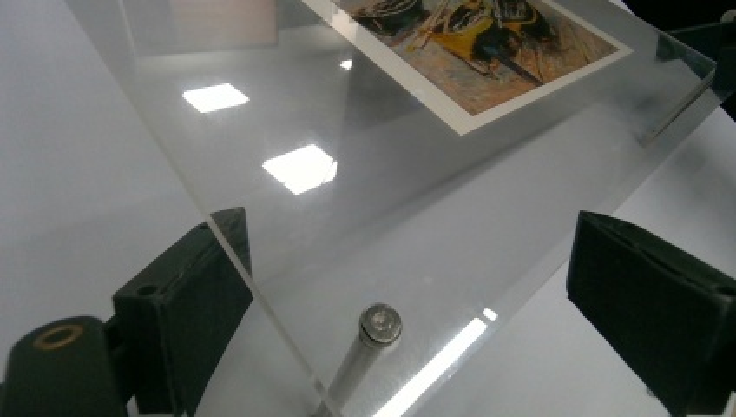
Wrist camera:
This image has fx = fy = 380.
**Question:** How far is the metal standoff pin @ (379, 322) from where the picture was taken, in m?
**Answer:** The camera is 0.060 m from the metal standoff pin @ (379, 322).

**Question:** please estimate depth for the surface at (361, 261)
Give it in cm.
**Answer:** The depth is 14.8 cm.

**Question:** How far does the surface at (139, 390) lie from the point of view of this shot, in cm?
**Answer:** 6.2 cm from the camera.

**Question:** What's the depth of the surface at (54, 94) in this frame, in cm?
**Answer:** Maybe 12.9 cm.

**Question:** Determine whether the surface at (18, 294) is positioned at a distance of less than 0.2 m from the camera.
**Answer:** Yes

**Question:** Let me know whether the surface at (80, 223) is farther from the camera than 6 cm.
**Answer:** Yes

